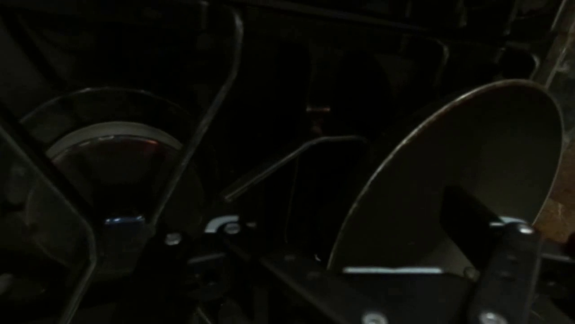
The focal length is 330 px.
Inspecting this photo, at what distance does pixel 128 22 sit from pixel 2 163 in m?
0.102

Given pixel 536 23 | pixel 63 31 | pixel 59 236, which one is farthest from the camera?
pixel 536 23

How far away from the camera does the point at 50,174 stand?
13.8cm

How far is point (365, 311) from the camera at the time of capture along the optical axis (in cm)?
7.3

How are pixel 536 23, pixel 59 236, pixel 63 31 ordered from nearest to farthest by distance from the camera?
1. pixel 63 31
2. pixel 59 236
3. pixel 536 23

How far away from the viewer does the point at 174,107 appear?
0.192m

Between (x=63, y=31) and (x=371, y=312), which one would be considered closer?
(x=371, y=312)

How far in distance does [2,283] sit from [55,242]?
0.098 ft

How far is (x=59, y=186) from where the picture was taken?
141 millimetres

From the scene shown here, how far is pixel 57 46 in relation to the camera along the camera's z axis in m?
0.154

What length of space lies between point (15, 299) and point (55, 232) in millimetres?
102

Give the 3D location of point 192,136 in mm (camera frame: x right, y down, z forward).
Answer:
(-47, -13, 156)

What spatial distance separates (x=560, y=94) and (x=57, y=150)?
446 millimetres

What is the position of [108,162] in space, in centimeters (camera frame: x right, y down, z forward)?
(-9.4, 0.0, 17.0)

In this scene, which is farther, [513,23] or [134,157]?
[513,23]

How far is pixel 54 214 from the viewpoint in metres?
0.170

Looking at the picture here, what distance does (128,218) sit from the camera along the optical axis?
16.4cm

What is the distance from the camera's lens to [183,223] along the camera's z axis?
0.202 meters

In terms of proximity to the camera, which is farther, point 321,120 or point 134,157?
point 321,120

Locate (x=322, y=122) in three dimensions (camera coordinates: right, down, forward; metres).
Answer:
(0.020, -0.025, 0.205)

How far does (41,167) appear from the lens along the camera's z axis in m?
0.135

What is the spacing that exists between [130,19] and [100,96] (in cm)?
4.8

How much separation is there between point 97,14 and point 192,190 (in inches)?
4.01
